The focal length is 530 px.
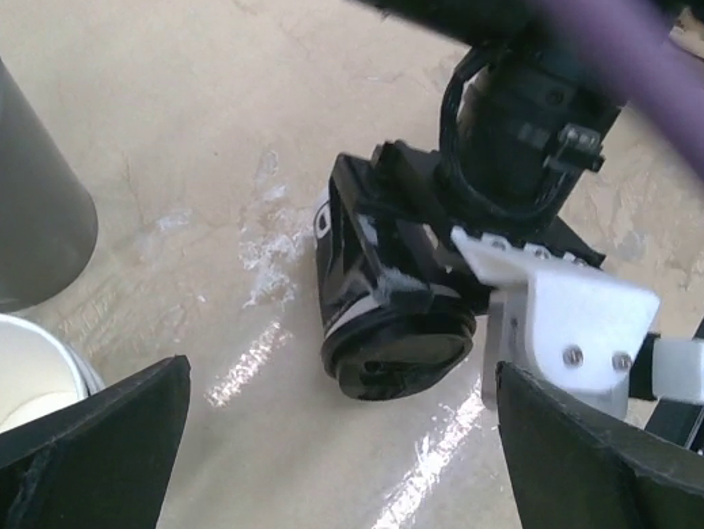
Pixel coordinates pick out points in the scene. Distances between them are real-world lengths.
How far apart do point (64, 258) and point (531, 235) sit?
10.35 inches

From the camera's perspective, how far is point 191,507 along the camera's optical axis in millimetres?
304

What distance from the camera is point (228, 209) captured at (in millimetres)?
369

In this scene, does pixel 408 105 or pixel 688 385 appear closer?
pixel 688 385

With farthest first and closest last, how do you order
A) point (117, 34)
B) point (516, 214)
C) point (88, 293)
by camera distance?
1. point (117, 34)
2. point (88, 293)
3. point (516, 214)

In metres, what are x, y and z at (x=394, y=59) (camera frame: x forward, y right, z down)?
(0.438, 0.035, -0.168)

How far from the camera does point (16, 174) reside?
0.240 m

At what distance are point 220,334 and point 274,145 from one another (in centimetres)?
14.4

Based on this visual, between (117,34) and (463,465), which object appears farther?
(117,34)

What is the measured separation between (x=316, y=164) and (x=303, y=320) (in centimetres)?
11.8

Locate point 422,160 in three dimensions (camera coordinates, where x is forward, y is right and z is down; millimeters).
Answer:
(234, 31, -45)

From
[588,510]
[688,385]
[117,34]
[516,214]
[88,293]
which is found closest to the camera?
[588,510]

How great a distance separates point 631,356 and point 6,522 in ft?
0.512

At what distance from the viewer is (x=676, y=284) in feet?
1.356

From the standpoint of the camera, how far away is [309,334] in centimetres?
35.0

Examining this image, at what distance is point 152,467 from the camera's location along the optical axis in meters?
0.121

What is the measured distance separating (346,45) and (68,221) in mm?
254

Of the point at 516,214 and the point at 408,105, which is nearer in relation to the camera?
the point at 516,214

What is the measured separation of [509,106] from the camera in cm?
18.9

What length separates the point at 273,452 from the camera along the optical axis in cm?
32.1

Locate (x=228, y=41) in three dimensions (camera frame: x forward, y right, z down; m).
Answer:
(0.416, -0.095, -0.172)

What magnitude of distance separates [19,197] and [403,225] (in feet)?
0.583

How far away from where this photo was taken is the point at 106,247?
34.7cm
